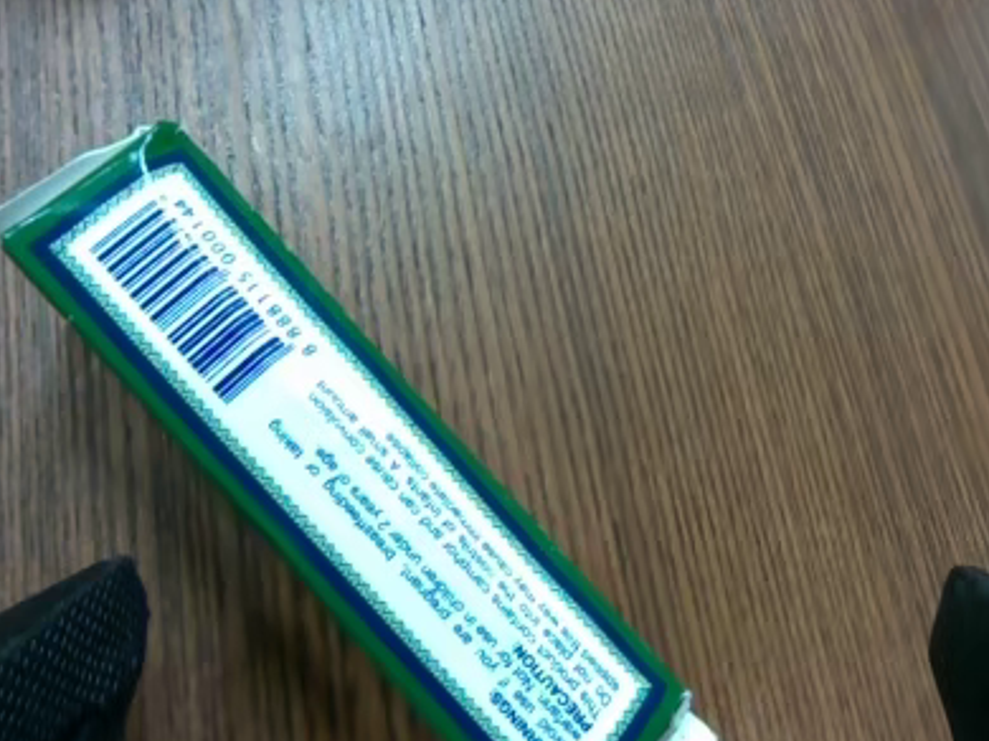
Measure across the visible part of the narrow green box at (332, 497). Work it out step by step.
Real size: about 2.2 cm
Edges: (278, 546), (429, 410)
Size in pixels = sqrt((429 - 278)^2 + (546 - 410)^2) = 203 px
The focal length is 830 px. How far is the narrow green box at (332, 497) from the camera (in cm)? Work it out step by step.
Distance from the camera = focal length * real size / size in pixels = 830 * 2.2 / 203 = 9.0 cm
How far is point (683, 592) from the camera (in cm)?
13.7
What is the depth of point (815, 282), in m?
0.165
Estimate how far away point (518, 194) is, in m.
0.150
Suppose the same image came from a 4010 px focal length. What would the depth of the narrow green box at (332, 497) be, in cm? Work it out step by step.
Distance from the camera = focal length * real size / size in pixels = 4010 * 2.2 / 203 = 43.5 cm
